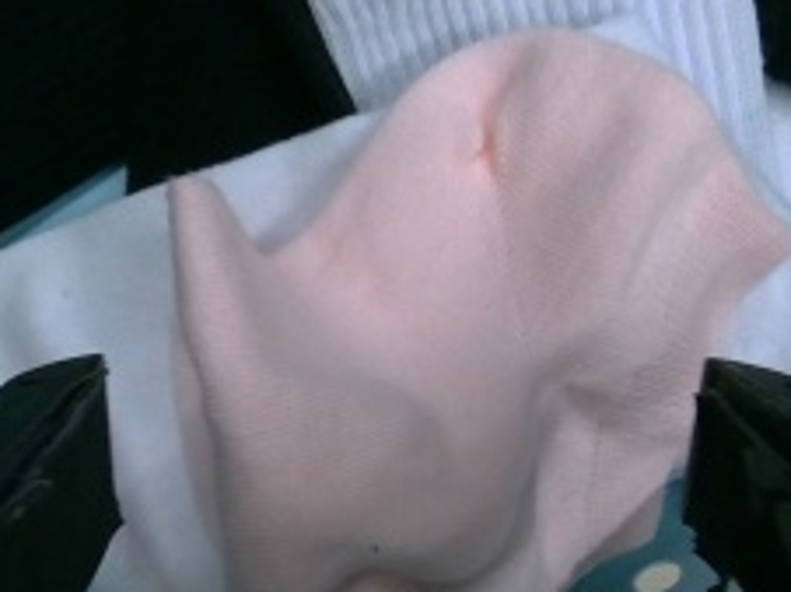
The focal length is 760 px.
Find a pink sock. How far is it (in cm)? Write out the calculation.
Position in the image: (442, 359)
Endpoints: (367, 145), (566, 585)
Apparent size = sqrt((566 - 367)^2 + (585 - 145)^2) = 483 px
Physical size: about 7.9 cm
Distance from the camera = focal length * physical size / apparent size = 760 * 7.9 / 483 = 12.4 cm
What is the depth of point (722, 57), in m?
0.13
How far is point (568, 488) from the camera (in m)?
0.12
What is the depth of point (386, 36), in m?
0.13
